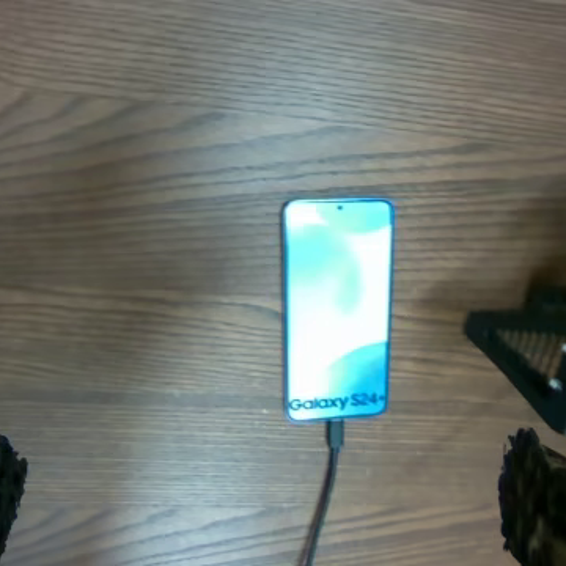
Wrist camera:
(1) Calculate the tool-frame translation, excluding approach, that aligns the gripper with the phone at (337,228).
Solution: right by 4.7 centimetres, down by 4.6 centimetres
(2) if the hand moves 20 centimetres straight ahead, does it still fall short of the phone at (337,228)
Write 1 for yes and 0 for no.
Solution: 1
